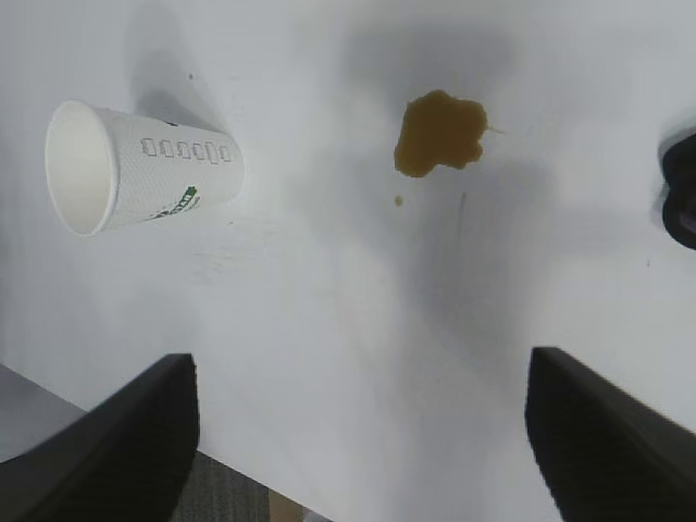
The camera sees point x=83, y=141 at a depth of 31.2 centimetres.
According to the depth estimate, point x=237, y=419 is 44.8 centimetres from the camera.
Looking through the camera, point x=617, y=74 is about 27.1 centimetres away.
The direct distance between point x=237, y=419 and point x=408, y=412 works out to 15.9 centimetres.
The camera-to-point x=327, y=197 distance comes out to 37.3 centimetres.
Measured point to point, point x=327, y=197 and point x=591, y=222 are 16.5 centimetres apart.
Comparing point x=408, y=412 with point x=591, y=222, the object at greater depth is point x=408, y=412.
